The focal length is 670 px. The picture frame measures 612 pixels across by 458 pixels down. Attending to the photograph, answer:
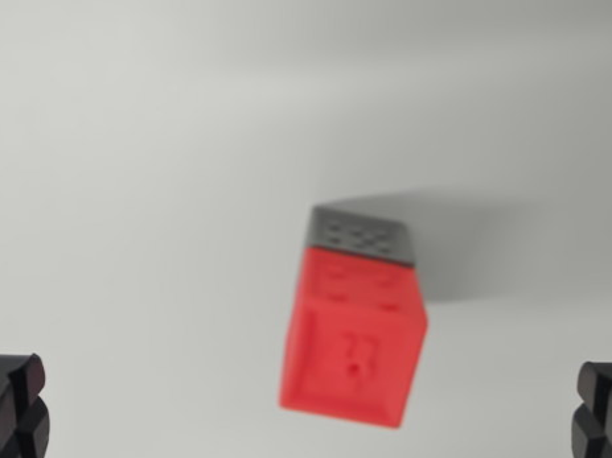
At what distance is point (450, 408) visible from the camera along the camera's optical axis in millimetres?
411

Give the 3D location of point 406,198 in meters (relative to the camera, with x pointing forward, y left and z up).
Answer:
(0.367, -0.055, 0.017)

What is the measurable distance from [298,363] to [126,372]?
168 millimetres

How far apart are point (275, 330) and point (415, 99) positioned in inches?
6.18

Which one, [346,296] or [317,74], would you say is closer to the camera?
[346,296]

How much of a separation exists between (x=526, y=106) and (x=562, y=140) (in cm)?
2.8

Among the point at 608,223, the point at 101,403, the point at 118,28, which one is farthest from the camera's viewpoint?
the point at 101,403

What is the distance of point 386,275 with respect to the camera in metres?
0.310

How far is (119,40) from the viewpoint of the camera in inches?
13.53

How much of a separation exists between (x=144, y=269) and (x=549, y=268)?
230 mm

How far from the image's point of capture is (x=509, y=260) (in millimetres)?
377

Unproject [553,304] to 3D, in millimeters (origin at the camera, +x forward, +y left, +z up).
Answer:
(385, -142, -43)

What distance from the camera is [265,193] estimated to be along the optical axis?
0.369 m

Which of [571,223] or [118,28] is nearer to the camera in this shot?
[118,28]

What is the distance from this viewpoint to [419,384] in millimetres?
407

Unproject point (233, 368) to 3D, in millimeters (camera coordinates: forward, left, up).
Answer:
(408, 44, -84)

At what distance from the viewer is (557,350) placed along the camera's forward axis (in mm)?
395

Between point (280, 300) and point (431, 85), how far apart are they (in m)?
0.149

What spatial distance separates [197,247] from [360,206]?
0.312ft

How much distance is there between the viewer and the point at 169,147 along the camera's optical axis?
362 millimetres

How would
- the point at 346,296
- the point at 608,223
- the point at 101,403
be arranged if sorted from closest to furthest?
the point at 346,296
the point at 608,223
the point at 101,403

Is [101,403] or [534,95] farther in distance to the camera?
[101,403]

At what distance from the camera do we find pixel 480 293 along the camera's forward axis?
15.14 inches
